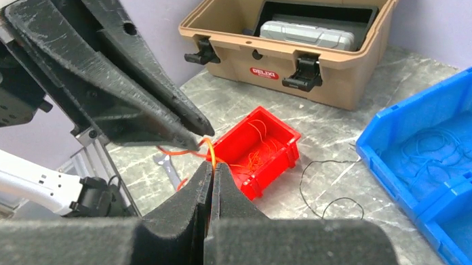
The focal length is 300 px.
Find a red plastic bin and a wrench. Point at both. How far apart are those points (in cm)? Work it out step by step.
Red plastic bin: at (269, 164), depth ≈ 52.9 cm
Wrench: at (175, 181), depth ≈ 66.9 cm
Difference in the image plane ≈ 20.1 cm
Depth difference = 66.9 - 52.9 = 14.0 cm
Distance = √(difference in the image plane² + depth difference²) = √(20.1² + 14.0²) = 24.5 cm
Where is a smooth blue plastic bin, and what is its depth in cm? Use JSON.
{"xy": [458, 108], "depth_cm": 53.1}
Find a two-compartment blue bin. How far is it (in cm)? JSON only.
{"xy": [433, 141], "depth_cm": 53.1}
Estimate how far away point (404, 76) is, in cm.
63.7
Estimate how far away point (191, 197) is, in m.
0.094
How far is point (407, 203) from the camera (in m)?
0.439
